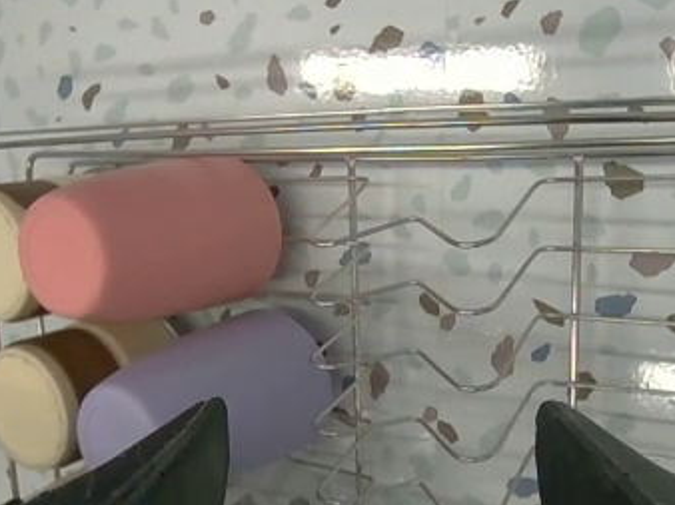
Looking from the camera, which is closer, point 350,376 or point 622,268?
point 622,268

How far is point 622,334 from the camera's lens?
34.9cm

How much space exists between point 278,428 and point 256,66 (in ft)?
0.635

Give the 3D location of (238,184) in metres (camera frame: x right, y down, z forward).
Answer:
(-0.047, -0.032, 0.388)

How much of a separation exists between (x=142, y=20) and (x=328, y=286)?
0.617ft

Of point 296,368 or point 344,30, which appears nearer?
point 296,368

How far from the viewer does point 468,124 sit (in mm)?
377

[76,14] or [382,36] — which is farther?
[76,14]

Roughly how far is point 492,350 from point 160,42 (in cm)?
25.6

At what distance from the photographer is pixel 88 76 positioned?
49.5 cm

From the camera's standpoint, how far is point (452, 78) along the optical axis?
378 millimetres

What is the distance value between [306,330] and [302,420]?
47 mm

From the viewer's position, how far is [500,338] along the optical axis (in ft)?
1.245

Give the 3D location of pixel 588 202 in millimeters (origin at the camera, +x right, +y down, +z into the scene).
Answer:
(113, -22, 352)

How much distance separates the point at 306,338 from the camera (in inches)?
15.55

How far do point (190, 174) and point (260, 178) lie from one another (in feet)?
0.132

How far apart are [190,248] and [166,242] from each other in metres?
0.014

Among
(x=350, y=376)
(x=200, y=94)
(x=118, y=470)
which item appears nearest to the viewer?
(x=118, y=470)

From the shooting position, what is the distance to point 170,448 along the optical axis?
11.5 centimetres

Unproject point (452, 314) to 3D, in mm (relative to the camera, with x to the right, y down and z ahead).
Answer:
(58, 31, 391)

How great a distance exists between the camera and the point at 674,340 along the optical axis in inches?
13.31

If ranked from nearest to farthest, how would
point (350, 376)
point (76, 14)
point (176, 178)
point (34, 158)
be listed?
point (176, 178) → point (350, 376) → point (76, 14) → point (34, 158)

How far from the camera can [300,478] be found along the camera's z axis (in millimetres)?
450
